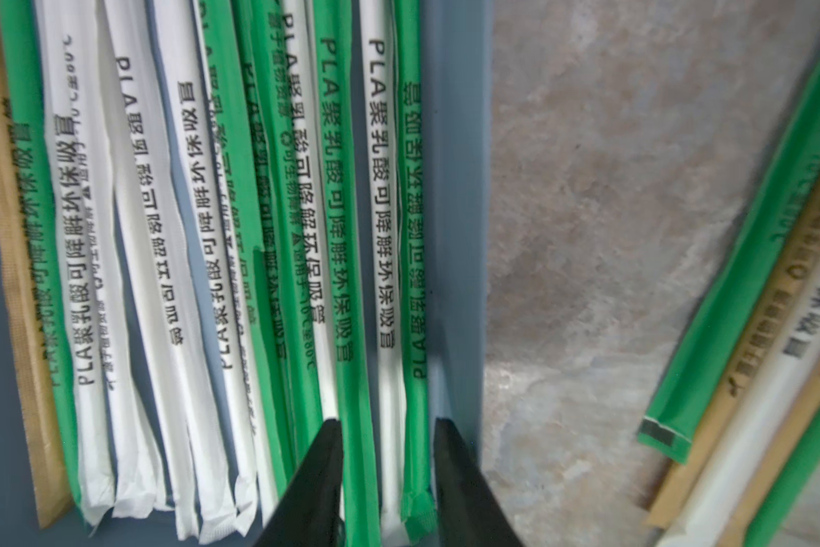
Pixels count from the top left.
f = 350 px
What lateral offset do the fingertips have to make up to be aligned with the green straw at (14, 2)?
Left 11.7 cm

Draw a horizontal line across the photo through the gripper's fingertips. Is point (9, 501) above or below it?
Below

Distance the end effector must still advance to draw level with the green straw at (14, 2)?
5.8 cm

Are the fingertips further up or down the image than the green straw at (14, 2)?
Down

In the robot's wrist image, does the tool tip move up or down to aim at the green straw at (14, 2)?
Up

